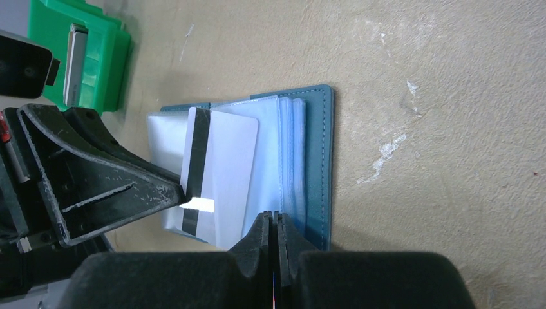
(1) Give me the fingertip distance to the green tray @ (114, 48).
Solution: 0.298 metres
